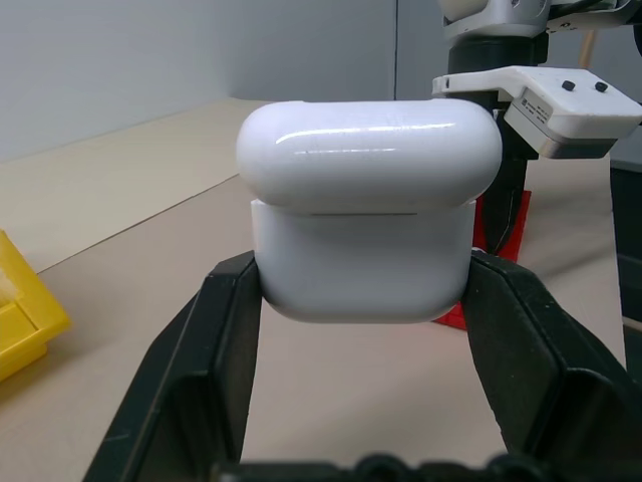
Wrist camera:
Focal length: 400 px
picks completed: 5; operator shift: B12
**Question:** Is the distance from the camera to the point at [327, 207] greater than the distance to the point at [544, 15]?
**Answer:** No.

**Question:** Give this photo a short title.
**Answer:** White case in a black gripper

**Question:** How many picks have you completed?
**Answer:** I have completed 5 picks.

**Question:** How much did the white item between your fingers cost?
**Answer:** I can't tell its price from the photo.

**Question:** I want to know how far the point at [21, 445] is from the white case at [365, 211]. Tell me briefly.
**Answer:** Approximately 197mm.

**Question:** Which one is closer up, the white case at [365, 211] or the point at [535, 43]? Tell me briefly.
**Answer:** The white case at [365, 211] is in front.

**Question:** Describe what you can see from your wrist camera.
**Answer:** A glossy white case with rounded edges is held between two black gripper fingers above a beige surface. A yellow plastic object is partly visible at the left edge, and something red sits behind the case. Another robotic arm with white and black parts is in the background on the right.

